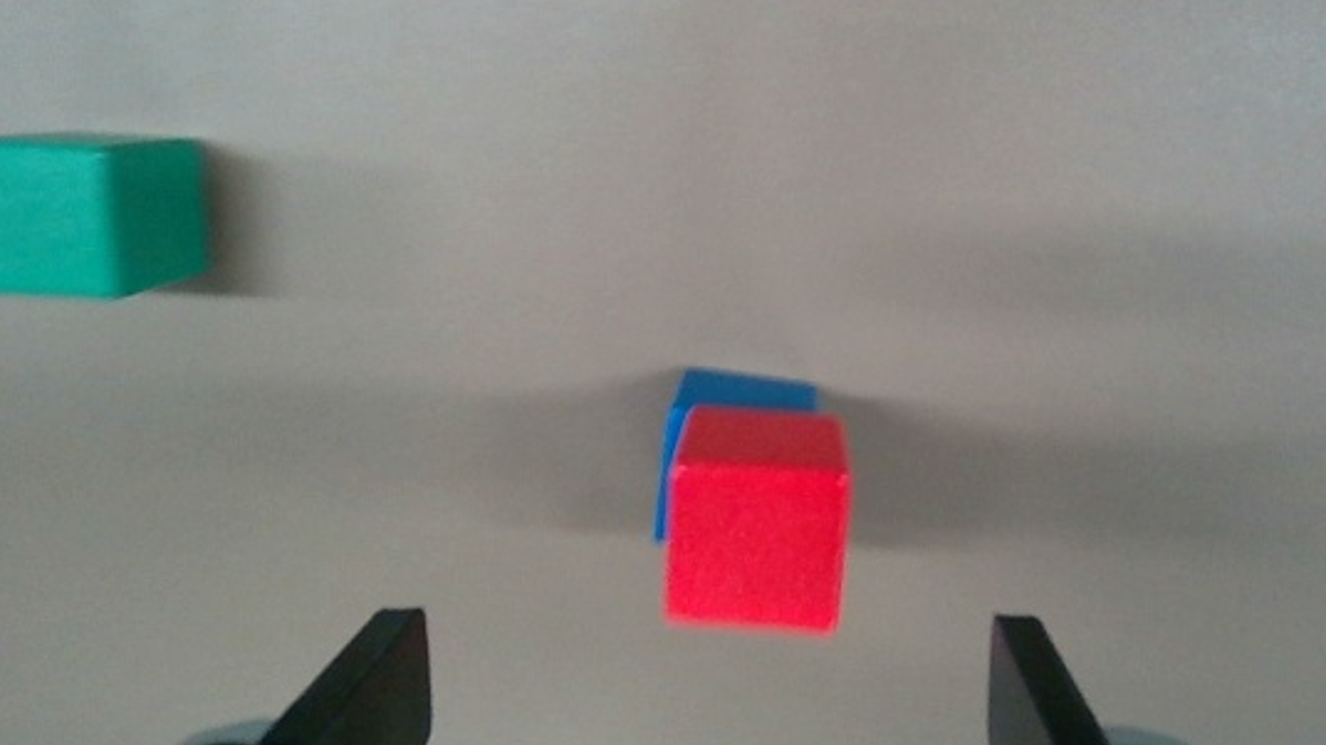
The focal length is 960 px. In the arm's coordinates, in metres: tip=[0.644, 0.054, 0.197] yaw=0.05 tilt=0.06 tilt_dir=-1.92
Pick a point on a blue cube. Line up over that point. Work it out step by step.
Blue cube: pixel (740, 397)
Spot straight below the gripper: (761, 361)
Error right in the picture ≈ -0.006 m
Error up in the picture ≈ -0.010 m
Picture right, in the arm's axes = (cos(yaw), sin(yaw)) = (cos(0.05), sin(0.05)) = (0.999, 0.050)
Picture up, in the arm's axes = (-sin(yaw), cos(yaw)) = (-0.050, 0.999)
Move = error right * picture right + error up * picture up = -0.006 * (0.999, 0.050) + (-0.010) * (-0.050, 0.999) = (-0.005, -0.010) m
Target = tip + move = (0.644, 0.054) + (-0.005, -0.010) = (0.639, 0.044) m
Distance to move = sqrt((-0.005)^2 + (-0.010)^2) = 0.011 m
Lined up before the move (within 0.02 m)? 0.011 < 0.02, so yes
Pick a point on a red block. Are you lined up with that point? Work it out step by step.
Red block: pixel (755, 518)
Spot straight below the gripper: (761, 361)
Error right in the picture ≈ 0.002 m
Error up in the picture ≈ -0.022 m
Picture right, in the arm's axes = (cos(yaw), sin(yaw)) = (cos(0.05), sin(0.05)) = (0.999, 0.050)
Picture up, in the arm's axes = (-sin(yaw), cos(yaw)) = (-0.050, 0.999)
Move = error right * picture right + error up * picture up = 0.002 * (0.999, 0.050) + (-0.022) * (-0.050, 0.999) = (0.003, -0.022) m
Target = tip + move = (0.644, 0.054) + (0.003, -0.022) = (0.647, 0.032) m
Distance to move = sqrt(0.003^2 + (-0.022)^2) = 0.022 m
Lined up (within 0.02 m)? 0.022 >= 0.02, so no
